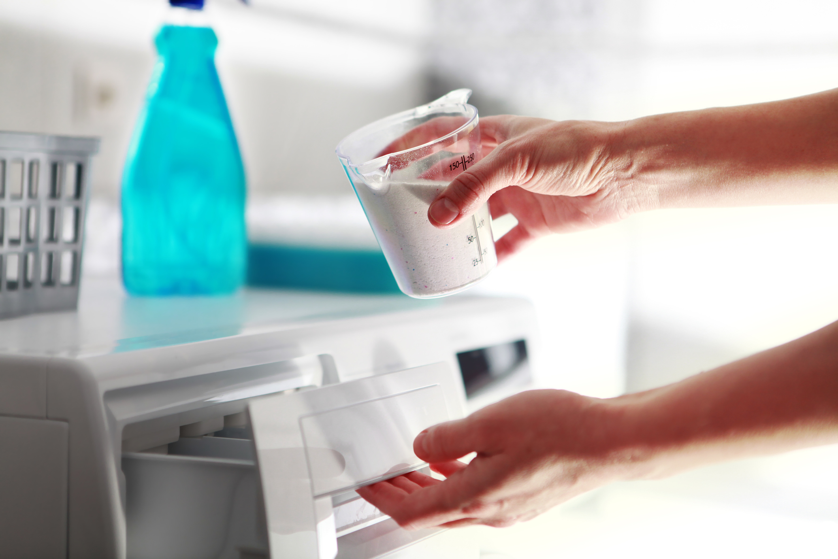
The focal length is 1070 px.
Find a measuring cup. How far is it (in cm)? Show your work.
Location: (411, 187)
Edge pixels: (405, 110), (442, 295)
Size in pixels = √((442 - 405)² + (295 - 110)²) = 189 px
Actual size ≈ 10.3 cm
Depth = focal length · actual size / size in pixels = 1070 · 10.3 / 189 = 58.3 cm
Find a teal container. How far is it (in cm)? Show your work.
Location: (183, 178)
Edge pixels: (180, 294), (185, 28)
Size in pixels = √((185 - 180)² + (294 - 28)²) = 266 px
Actual size ≈ 21.4 cm
Depth = focal length · actual size / size in pixels = 1070 · 21.4 / 266 = 86.1 cm
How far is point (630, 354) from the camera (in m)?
0.88
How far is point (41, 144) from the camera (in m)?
0.69
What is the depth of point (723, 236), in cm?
84.3
